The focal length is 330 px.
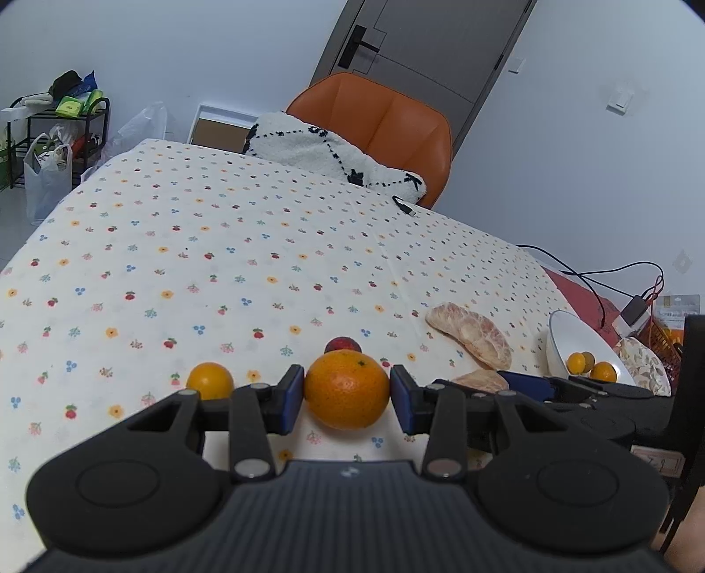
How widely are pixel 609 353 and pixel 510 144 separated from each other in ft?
4.282

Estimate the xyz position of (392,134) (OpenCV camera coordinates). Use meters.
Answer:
(0.124, -0.457, 0.854)

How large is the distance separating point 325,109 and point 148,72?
1.124m

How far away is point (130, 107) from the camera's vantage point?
1188mm

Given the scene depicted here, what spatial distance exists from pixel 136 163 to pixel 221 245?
0.598 feet

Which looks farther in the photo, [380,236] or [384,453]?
[380,236]

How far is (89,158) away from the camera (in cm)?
115.8

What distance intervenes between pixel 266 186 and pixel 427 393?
326mm

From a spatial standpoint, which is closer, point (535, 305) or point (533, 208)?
point (535, 305)

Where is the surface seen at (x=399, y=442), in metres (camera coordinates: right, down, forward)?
(0.030, 0.089, 0.182)

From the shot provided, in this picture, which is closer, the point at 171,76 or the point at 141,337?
the point at 141,337

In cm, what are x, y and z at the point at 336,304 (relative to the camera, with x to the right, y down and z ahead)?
(-1.0, 0.8, 25.6)

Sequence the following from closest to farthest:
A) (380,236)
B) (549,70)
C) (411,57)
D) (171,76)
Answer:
1. (380,236)
2. (549,70)
3. (171,76)
4. (411,57)

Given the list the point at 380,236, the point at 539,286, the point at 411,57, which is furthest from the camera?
the point at 411,57

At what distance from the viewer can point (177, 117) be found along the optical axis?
130.6 cm

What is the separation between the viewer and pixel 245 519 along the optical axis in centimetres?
4.4

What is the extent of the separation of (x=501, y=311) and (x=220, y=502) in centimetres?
37.4

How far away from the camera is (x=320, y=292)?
0.259m

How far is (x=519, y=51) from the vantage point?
1214 millimetres

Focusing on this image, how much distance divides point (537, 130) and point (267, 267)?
1.445 metres

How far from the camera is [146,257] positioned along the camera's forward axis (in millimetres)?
208

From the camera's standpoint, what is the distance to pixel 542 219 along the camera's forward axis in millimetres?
1110

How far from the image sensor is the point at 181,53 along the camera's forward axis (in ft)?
3.568
